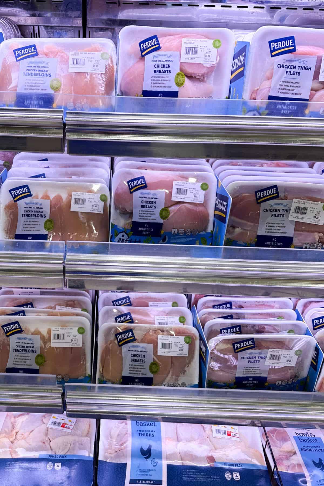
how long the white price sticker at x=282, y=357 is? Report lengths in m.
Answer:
0.08
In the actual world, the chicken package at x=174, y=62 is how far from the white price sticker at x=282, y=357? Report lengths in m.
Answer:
0.64
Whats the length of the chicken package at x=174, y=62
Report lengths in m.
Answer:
0.22
